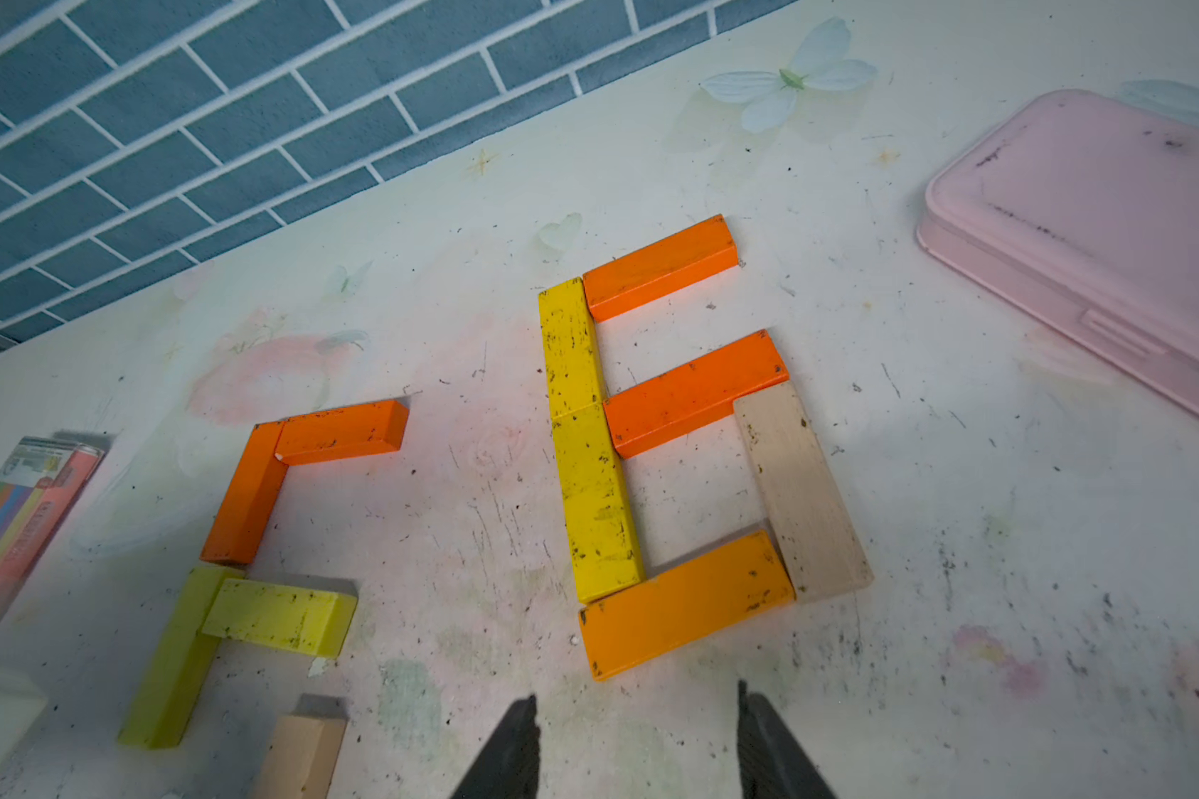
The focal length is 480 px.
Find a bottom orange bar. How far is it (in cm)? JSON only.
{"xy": [715, 591], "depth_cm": 19.5}
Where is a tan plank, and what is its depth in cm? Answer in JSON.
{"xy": [815, 534], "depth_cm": 19.2}
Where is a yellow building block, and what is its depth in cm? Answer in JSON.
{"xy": [606, 555], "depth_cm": 21.5}
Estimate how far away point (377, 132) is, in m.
0.451
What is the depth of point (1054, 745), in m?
0.155
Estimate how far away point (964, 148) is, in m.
0.268
